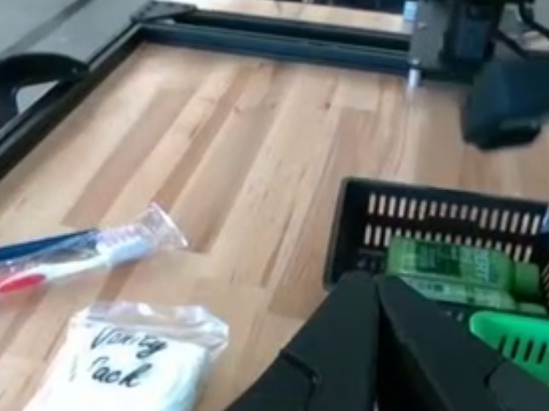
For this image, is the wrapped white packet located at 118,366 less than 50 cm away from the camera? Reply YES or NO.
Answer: YES
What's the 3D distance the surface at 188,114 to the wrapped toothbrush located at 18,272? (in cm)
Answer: 24.5 cm
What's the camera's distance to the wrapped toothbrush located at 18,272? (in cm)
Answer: 42.6 cm
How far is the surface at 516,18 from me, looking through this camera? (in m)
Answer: 0.727 m
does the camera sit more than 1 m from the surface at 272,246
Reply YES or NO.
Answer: NO
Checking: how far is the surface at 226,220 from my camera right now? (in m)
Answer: 0.488 m
